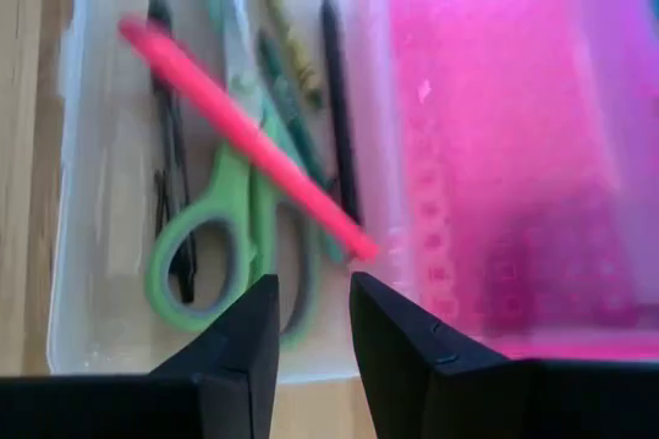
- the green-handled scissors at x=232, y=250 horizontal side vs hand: left
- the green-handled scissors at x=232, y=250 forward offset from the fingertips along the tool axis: 49 mm
